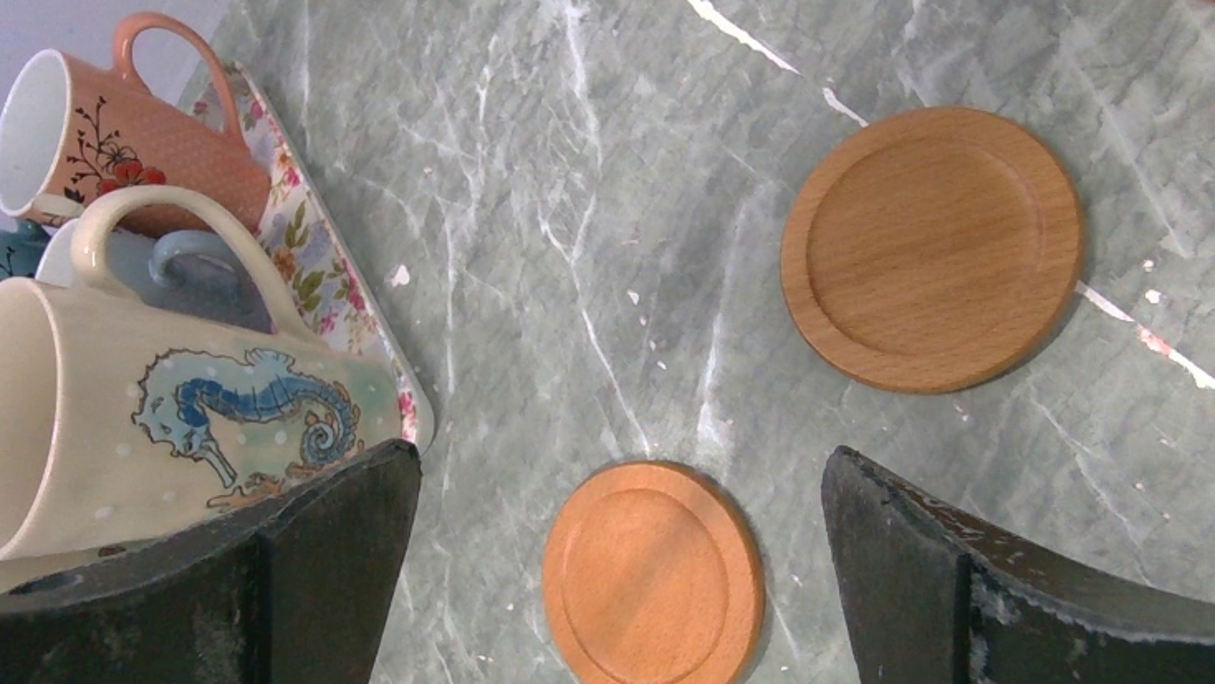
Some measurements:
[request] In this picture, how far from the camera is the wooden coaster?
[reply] 22.1 centimeters
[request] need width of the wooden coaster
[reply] 8.8 centimeters
